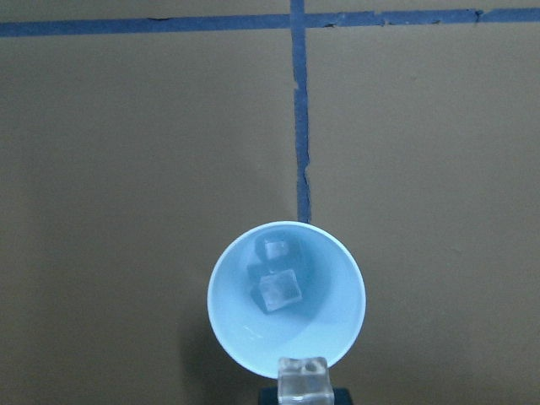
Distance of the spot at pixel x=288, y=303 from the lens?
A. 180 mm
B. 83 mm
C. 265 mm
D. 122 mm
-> C
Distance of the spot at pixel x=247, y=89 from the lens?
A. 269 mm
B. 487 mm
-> A
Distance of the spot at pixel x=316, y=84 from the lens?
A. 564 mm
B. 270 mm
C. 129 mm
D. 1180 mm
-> B
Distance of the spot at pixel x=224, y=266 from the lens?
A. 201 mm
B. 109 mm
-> A
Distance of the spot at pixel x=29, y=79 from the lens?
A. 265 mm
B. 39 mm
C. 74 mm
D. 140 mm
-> A
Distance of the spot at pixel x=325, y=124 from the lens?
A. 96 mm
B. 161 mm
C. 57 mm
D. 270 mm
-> D
